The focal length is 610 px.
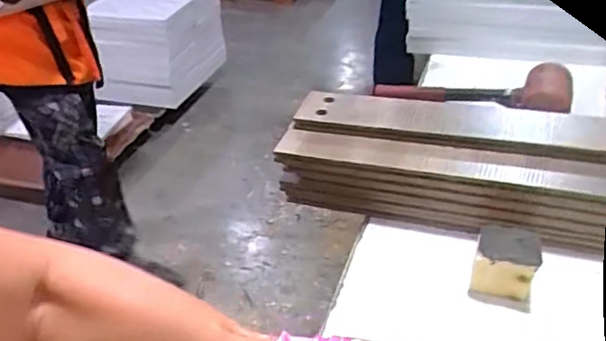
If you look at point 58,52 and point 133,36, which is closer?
point 58,52

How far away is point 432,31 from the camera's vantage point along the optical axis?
1017 millimetres

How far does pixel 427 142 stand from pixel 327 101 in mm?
131

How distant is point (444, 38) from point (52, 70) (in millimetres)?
949

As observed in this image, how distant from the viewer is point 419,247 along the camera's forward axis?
65.6cm

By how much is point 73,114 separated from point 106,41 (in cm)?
95.6

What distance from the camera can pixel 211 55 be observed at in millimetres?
2503

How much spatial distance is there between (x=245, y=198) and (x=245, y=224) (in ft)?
0.483

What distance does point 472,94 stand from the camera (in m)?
0.840

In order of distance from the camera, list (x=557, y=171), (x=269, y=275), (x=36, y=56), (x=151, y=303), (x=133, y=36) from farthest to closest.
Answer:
(x=133, y=36), (x=269, y=275), (x=36, y=56), (x=557, y=171), (x=151, y=303)

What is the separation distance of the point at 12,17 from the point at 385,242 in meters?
1.082

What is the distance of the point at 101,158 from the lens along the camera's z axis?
1606 millimetres

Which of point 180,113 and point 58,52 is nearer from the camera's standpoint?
point 58,52

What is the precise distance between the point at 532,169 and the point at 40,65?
122.6cm

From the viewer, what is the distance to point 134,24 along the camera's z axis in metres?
2.291

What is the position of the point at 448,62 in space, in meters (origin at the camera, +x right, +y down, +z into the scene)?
(0.235, -0.174, 0.988)

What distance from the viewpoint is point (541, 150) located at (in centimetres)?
63.3

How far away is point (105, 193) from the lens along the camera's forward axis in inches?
64.85

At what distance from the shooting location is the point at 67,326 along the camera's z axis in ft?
1.172

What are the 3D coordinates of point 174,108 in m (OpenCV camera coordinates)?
(-0.519, -0.249, 2.469)

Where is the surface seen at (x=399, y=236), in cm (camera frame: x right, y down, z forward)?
(10.6, 7.2, 66.6)

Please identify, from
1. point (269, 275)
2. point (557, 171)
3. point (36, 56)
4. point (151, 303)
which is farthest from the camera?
point (269, 275)

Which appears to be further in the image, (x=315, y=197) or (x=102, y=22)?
(x=102, y=22)
